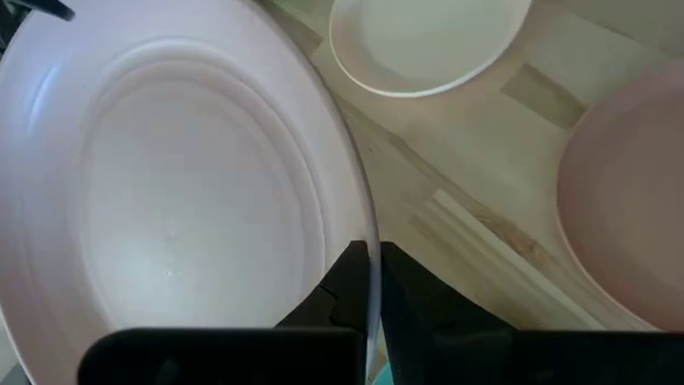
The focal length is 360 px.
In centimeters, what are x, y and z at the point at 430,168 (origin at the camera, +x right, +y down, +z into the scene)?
(7.7, -2.1, 31.1)

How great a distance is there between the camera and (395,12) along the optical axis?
0.361 metres

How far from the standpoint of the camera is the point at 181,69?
0.463ft

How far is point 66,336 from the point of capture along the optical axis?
0.165m

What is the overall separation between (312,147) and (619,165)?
9.72 inches

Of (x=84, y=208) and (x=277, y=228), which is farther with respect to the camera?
(x=84, y=208)

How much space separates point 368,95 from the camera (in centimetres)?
35.5

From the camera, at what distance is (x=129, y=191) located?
0.160 m

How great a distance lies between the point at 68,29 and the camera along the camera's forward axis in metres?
0.143

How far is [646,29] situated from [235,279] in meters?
0.336

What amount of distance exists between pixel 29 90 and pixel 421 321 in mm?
188

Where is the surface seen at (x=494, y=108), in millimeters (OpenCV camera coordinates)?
(128, -71, 299)

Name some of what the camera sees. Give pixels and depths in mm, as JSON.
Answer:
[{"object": "pink plate", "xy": [177, 205], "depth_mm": 151}, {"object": "tan plate", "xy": [633, 205], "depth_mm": 242}]

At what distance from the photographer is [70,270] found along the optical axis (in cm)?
17.1

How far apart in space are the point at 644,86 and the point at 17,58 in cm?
37.0

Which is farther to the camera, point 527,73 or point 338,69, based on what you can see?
point 338,69

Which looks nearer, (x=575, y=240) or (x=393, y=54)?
(x=575, y=240)

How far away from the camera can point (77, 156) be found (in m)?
0.168
